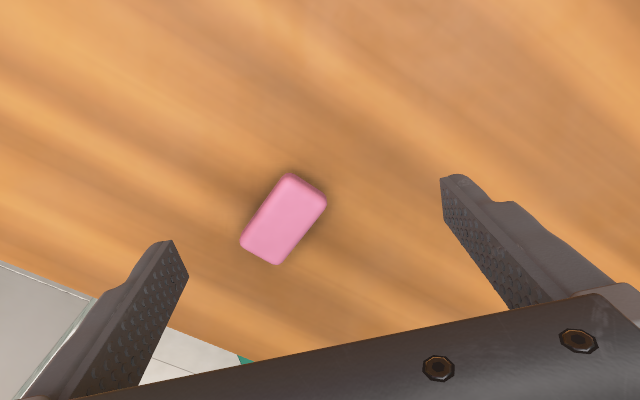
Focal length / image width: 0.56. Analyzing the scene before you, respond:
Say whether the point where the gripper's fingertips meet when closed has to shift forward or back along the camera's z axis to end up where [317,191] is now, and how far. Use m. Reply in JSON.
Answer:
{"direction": "forward", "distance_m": 0.038}

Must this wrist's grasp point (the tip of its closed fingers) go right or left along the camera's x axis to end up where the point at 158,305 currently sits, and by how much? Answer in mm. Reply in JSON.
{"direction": "left", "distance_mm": 52}

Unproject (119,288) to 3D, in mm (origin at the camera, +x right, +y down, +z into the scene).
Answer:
(-68, 30, 123)

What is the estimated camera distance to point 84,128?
180mm

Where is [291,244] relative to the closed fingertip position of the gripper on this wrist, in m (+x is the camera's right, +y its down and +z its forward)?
(-0.010, 0.012, 0.044)

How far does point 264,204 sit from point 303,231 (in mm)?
25

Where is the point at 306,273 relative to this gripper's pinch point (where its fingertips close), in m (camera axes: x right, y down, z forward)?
(-0.003, 0.032, 0.069)

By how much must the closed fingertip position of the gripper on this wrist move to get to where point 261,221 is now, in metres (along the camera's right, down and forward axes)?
(-0.026, -0.001, 0.038)

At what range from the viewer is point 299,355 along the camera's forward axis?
0.06m

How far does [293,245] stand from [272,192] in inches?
1.25

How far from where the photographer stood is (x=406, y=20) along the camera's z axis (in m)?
0.17

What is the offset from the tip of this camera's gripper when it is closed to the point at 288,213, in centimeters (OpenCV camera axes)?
(-1.1, -0.5, 3.6)

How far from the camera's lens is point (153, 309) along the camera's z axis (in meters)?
0.13

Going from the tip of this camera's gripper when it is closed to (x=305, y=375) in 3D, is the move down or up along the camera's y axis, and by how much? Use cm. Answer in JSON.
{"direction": "down", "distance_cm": 1.6}

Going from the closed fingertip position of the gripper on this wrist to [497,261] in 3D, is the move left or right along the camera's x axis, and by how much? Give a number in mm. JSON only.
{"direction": "right", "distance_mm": 55}

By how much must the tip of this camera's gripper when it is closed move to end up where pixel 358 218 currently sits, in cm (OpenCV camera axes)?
(2.7, -0.2, 5.5)

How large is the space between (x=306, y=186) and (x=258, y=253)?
0.05 m

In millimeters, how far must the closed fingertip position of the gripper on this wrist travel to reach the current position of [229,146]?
67

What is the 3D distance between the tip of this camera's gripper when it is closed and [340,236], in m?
0.06

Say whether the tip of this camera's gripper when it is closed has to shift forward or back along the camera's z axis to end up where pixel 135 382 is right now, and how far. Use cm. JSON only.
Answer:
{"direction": "back", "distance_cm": 4.3}
